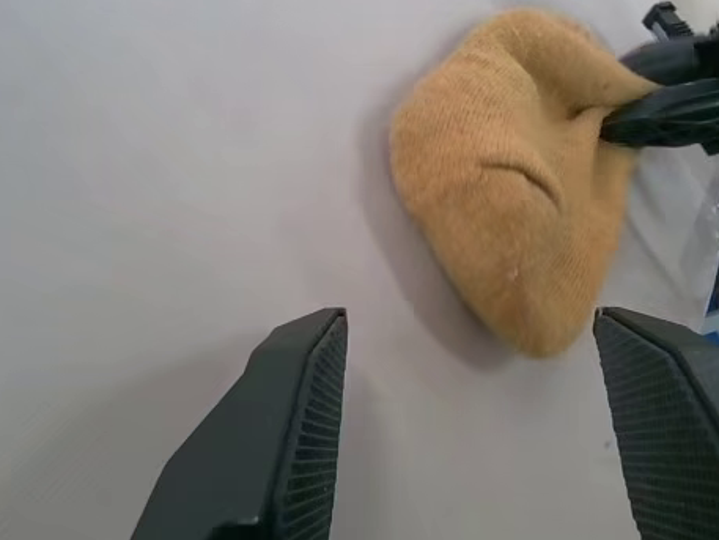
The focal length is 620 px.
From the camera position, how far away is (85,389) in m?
0.09

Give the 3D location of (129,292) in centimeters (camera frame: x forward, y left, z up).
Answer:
(10.0, 3.5, -0.3)

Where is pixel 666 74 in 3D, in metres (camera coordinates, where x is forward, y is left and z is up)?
(0.234, -0.120, 0.077)

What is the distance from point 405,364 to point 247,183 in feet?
0.16

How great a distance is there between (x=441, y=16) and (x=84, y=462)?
0.540ft

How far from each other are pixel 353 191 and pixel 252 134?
25 millimetres

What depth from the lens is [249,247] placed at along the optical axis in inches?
4.60

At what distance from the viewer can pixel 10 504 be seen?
8.0 cm

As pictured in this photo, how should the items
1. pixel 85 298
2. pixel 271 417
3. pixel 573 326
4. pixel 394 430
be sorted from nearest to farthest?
pixel 271 417 → pixel 85 298 → pixel 394 430 → pixel 573 326

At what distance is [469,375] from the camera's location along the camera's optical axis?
139 millimetres

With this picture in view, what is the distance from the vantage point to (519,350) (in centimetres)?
14.4

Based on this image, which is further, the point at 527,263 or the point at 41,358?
the point at 527,263

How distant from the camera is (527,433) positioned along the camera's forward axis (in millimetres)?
143

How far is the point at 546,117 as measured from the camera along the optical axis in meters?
0.20

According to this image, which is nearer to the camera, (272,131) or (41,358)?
(41,358)

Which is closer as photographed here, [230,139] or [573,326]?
[230,139]

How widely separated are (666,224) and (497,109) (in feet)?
0.42

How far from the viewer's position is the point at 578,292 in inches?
6.21

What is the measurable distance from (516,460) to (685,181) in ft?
0.64

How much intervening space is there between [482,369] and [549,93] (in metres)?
0.10

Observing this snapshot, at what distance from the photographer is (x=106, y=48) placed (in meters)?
0.12

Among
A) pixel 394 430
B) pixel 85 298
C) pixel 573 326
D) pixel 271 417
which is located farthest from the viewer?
pixel 573 326

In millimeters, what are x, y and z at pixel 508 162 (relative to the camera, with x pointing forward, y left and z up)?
(136, -33, 24)
